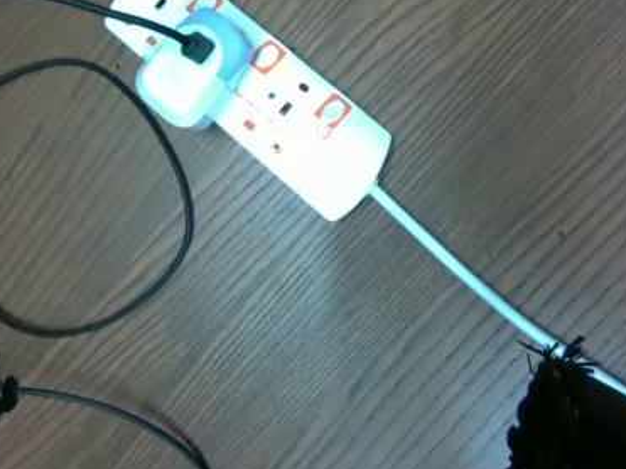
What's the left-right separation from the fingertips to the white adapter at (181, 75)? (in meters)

0.050 m left

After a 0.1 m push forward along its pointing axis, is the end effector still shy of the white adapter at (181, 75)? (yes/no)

yes

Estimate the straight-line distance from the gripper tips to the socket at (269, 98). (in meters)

about 0.263 m

